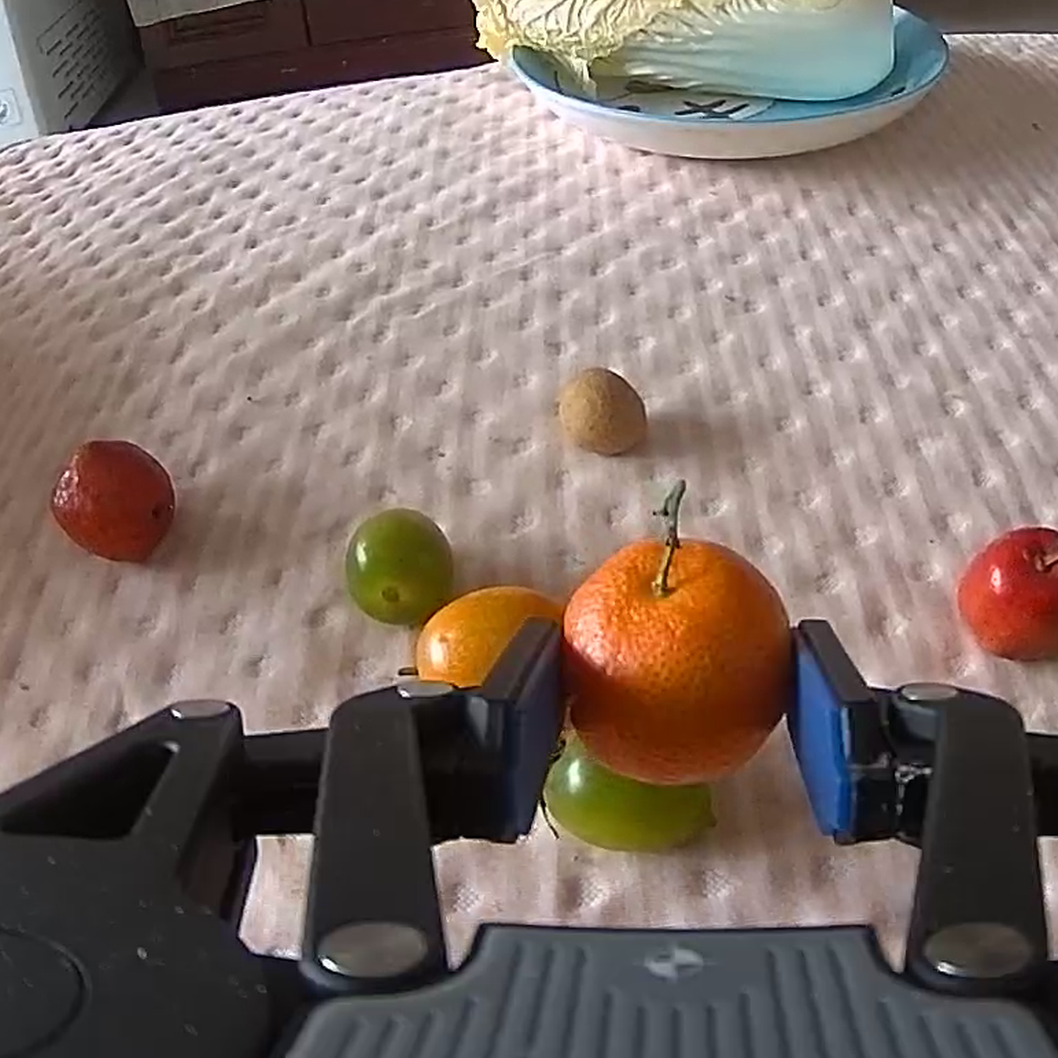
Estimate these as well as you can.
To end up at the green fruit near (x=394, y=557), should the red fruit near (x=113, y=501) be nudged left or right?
right
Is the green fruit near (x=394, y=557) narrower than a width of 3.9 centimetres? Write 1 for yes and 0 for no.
1
